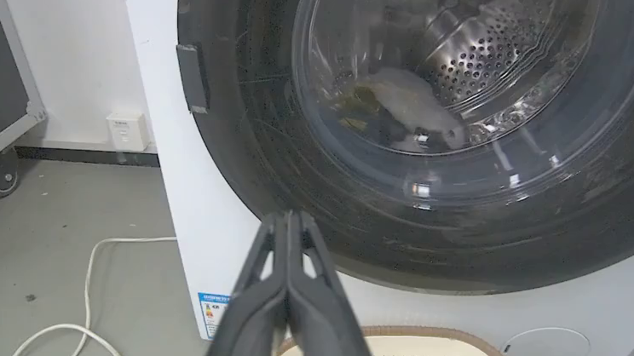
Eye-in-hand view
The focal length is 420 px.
The distance from the camera to the steel drum seen at 484,55 is 405mm.
In this image, the depth of the spot at pixel 506,181 is roughly 433mm.
In the comparison between the spot at pixel 219,35 and the spot at pixel 507,200, the closer to the camera is the spot at pixel 219,35.
